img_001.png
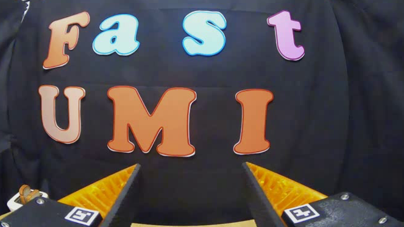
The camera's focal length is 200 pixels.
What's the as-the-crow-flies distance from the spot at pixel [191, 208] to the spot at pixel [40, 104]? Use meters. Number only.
0.91

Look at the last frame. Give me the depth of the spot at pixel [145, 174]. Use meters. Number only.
0.77

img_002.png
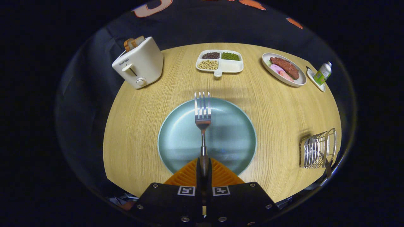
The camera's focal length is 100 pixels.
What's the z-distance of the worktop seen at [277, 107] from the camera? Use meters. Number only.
0.23

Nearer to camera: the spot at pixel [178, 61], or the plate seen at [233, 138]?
plate seen at [233, 138]

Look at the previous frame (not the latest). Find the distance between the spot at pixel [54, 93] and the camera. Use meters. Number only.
0.75

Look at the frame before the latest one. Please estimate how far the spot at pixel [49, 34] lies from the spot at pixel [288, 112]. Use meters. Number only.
1.24

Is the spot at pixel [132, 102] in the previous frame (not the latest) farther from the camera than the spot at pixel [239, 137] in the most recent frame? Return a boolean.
True

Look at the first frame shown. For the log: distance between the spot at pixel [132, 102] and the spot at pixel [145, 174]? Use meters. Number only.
0.34

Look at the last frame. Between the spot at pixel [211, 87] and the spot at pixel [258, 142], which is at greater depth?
spot at pixel [211, 87]

